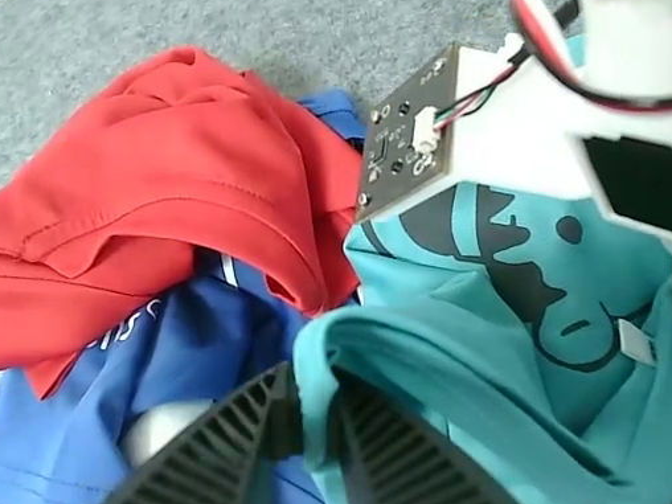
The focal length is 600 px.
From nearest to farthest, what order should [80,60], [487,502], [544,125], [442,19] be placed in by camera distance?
1. [487,502]
2. [544,125]
3. [442,19]
4. [80,60]

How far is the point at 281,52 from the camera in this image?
0.350 metres

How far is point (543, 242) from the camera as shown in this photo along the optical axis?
0.677ft

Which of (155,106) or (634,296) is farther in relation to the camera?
(155,106)

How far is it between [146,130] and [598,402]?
0.200 metres

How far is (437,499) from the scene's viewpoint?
8.9 centimetres

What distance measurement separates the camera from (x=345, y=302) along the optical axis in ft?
0.880

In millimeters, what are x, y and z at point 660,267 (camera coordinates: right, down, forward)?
(111, 6, 204)

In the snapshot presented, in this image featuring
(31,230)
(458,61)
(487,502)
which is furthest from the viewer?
(31,230)

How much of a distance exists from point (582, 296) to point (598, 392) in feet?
0.106

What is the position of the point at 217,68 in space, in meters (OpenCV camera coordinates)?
(-0.055, -0.085, 0.281)

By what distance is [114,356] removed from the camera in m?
0.235

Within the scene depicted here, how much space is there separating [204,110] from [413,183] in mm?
121

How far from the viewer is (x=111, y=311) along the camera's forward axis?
0.812 feet

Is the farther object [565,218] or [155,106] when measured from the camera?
[155,106]

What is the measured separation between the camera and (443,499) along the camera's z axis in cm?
8.9

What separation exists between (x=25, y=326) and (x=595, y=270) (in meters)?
0.220

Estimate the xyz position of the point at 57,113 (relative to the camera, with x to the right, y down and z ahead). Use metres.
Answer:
(-0.193, -0.096, 0.421)

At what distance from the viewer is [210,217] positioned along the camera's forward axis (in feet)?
0.756

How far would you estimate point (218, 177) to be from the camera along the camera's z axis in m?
0.235

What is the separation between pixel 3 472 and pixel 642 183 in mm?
281

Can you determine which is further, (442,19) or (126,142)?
(442,19)

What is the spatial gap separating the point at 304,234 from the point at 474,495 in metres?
0.167
